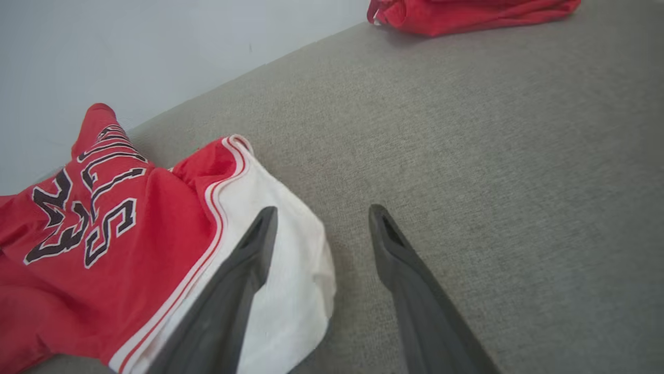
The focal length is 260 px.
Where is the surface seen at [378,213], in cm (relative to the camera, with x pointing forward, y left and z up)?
(9.8, -1.8, -1.1)

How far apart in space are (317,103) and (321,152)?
0.066 metres

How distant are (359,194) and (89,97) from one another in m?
0.682

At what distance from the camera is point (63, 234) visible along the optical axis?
203mm

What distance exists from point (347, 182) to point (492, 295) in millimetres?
95

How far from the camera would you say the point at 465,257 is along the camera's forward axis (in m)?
0.118

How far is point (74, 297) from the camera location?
161 mm

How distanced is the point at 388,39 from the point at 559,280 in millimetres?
263

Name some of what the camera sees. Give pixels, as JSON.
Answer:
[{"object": "white sleeve", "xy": [279, 269]}]

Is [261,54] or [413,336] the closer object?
[413,336]

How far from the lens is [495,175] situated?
137mm

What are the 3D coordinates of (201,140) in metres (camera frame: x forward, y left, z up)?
(0.259, 0.132, 0.046)

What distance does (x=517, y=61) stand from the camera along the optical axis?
186 mm

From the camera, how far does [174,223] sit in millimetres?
166

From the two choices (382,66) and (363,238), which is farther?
(382,66)

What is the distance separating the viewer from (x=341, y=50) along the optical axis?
0.969 ft

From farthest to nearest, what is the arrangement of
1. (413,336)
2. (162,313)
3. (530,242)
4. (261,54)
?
(261,54)
(162,313)
(530,242)
(413,336)

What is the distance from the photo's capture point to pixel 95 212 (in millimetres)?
186
